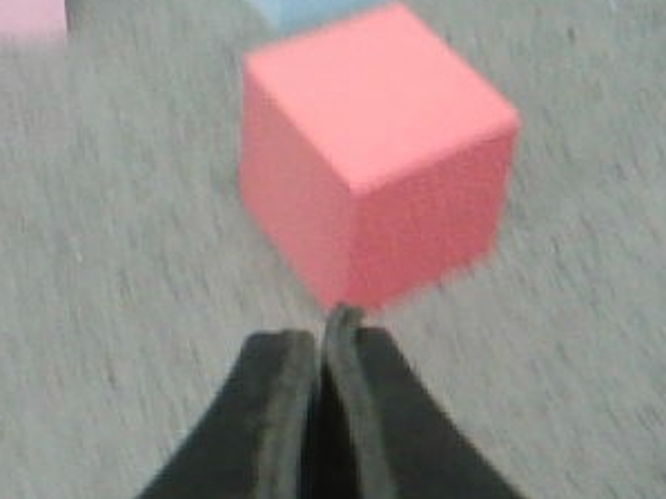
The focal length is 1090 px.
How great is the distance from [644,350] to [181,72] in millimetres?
195

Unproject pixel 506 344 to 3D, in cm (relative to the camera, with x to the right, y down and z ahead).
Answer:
(5.3, 2.9, 33.8)

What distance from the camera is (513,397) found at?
0.33m

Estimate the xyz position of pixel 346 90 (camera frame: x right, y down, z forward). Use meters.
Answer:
(0.004, -0.047, 0.318)

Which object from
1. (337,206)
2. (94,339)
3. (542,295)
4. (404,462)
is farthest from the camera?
(542,295)

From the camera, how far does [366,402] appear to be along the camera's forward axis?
0.336 ft

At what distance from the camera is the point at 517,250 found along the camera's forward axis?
1.195 ft

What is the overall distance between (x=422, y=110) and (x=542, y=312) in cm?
7.9

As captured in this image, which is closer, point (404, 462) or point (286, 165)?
point (404, 462)

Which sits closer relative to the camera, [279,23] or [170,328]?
[170,328]

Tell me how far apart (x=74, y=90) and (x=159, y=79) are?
3.1 cm

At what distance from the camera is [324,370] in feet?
0.38

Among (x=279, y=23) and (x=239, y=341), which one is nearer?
(x=239, y=341)

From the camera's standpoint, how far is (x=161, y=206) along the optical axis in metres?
0.36

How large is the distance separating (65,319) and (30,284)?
1.9cm

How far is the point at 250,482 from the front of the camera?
87 millimetres

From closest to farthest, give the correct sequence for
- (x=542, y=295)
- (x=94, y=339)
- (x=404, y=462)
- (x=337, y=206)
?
1. (x=404, y=462)
2. (x=337, y=206)
3. (x=94, y=339)
4. (x=542, y=295)

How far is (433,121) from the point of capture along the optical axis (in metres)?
0.31

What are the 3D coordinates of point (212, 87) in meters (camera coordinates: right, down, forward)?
(-0.045, -0.061, 0.407)

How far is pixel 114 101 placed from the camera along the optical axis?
1.303 ft

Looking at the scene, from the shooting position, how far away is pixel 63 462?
0.30 m

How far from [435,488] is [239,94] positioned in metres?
0.33
